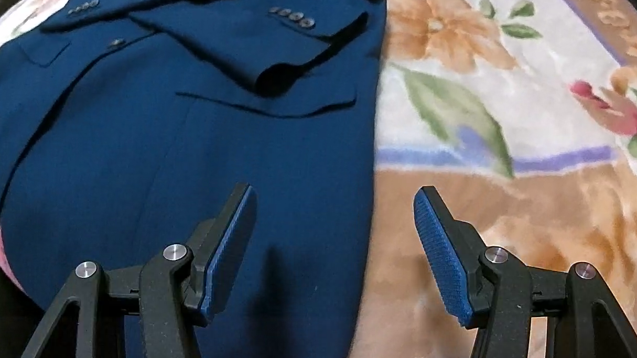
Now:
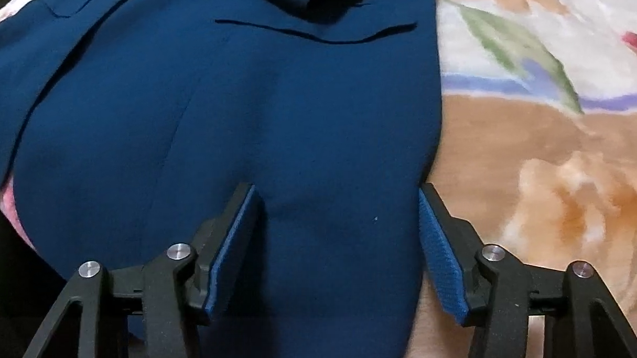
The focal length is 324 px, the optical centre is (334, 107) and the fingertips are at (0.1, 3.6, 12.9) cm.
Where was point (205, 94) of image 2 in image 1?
[168, 169]
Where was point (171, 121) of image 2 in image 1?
[141, 193]
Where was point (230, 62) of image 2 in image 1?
[189, 138]
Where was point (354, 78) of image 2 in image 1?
[295, 157]
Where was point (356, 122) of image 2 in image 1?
[295, 200]
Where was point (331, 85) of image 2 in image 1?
[274, 163]
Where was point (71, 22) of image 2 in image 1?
[47, 73]
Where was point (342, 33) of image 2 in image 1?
[288, 107]
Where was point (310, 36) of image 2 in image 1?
[259, 111]
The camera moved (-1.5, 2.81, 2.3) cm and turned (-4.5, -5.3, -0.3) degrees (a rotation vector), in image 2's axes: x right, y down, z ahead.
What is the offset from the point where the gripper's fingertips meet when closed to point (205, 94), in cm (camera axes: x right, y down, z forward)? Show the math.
Match in image 1: (168, 169)
Lens distortion: too large to triangulate
Depth by eye ≈ 15.1 cm
Right of the camera ≈ -6.3 cm
Down from the camera ≈ -0.6 cm
From the fingertips = (right, down, depth) − fingertips = (-6.3, -0.6, 15.1) − (0.1, 3.6, 12.9) = (-6.4, -4.2, 2.2) cm
Between the fingers? no
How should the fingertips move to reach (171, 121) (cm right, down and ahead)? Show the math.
Match in image 1: (141, 193)
Lens distortion: too large to triangulate
Depth by eye ≈ 14.1 cm
Right of the camera ≈ -7.8 cm
Down from the camera ≈ 0.7 cm
From the fingertips = (right, down, depth) − fingertips = (-7.8, 0.7, 14.1) − (0.1, 3.6, 12.9) = (-7.9, -2.9, 1.2) cm
Between the fingers? no
